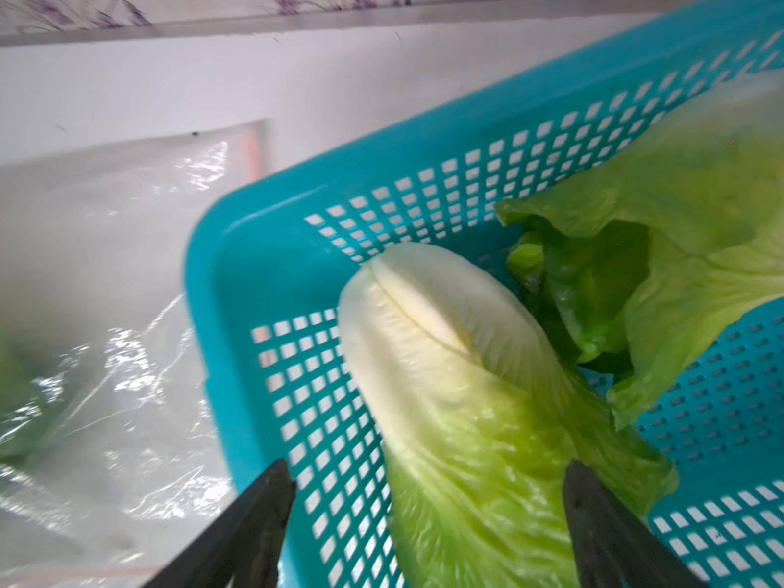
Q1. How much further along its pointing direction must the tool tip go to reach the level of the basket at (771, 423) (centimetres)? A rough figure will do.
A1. approx. 9 centimetres

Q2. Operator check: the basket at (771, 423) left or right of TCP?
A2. right

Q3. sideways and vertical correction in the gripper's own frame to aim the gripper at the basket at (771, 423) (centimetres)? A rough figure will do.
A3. right by 22 centimetres, down by 8 centimetres

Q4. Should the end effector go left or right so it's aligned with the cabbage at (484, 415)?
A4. right

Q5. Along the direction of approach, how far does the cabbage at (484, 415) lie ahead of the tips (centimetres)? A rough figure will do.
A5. approx. 4 centimetres

